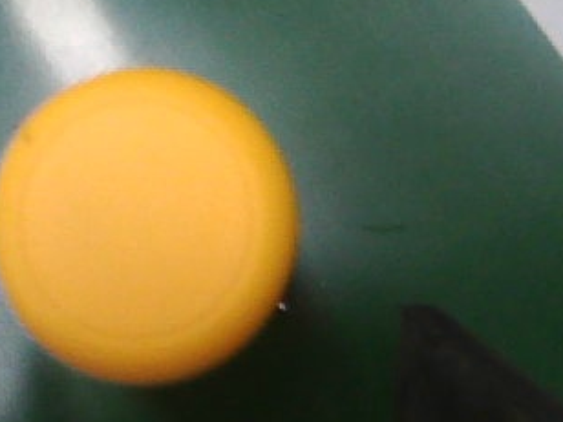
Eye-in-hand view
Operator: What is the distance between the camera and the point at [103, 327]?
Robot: Approx. 6.7 centimeters.
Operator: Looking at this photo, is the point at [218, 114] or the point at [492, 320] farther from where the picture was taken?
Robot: The point at [492, 320].
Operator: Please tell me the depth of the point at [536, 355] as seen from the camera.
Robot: Approx. 18.2 centimeters.
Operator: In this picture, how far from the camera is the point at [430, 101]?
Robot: Approx. 18.7 centimeters.
